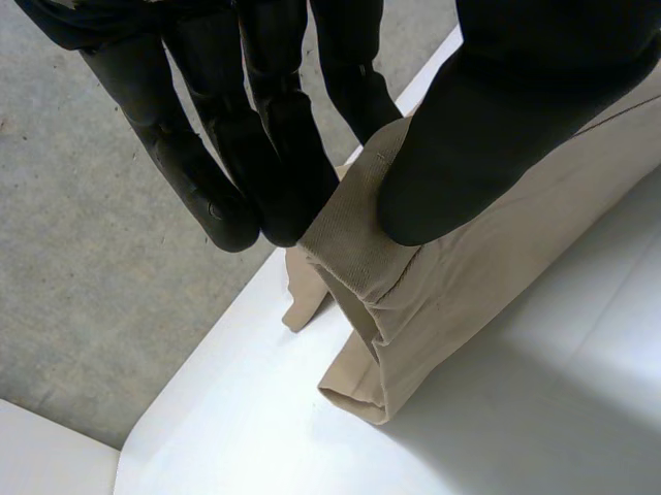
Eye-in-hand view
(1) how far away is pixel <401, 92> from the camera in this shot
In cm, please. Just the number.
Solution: 73.6
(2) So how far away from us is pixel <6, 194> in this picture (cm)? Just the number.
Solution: 54.6
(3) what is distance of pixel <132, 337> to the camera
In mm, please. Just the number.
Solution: 643
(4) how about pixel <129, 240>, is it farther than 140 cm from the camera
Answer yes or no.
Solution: no
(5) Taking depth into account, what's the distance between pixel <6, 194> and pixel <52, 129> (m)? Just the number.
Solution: 0.107
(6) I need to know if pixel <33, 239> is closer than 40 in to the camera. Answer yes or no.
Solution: yes
